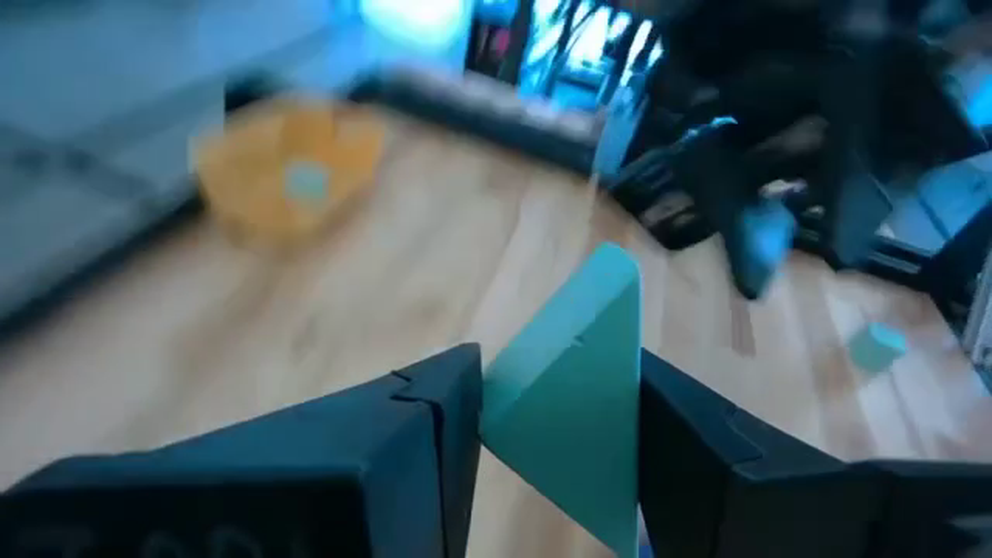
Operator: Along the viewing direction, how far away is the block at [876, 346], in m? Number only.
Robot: 0.455
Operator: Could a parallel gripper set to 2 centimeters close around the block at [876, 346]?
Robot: No
